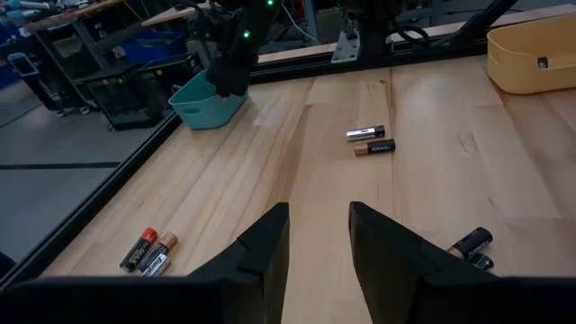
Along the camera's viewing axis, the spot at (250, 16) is 0.4 m out.
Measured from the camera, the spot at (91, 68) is 3.3 m away.
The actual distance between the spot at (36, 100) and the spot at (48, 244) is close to 5.4 m.
